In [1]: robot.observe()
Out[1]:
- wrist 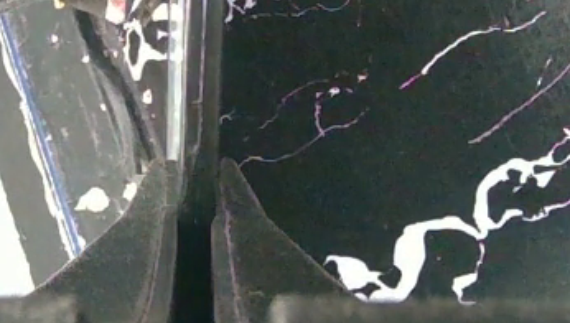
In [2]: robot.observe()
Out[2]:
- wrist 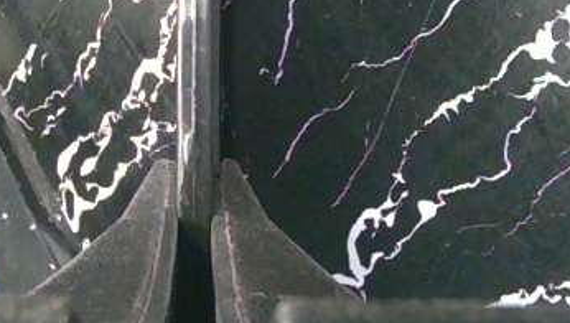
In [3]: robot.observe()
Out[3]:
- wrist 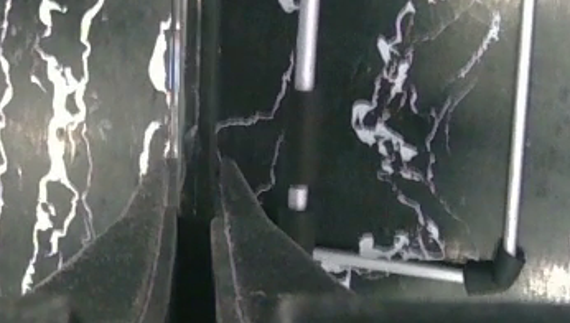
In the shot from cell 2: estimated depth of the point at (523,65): 239 mm
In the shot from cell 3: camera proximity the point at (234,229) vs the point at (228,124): the point at (234,229)
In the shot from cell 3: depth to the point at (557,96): 280 mm
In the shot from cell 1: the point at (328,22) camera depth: 264 mm
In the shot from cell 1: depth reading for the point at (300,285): 85 mm
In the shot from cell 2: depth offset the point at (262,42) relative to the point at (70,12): -72 mm
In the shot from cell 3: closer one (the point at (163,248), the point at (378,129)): the point at (163,248)
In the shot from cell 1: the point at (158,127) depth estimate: 336 mm
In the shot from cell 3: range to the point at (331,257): 317 mm
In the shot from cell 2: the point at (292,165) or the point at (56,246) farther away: the point at (56,246)
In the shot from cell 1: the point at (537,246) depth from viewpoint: 234 mm
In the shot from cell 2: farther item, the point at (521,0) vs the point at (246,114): the point at (246,114)
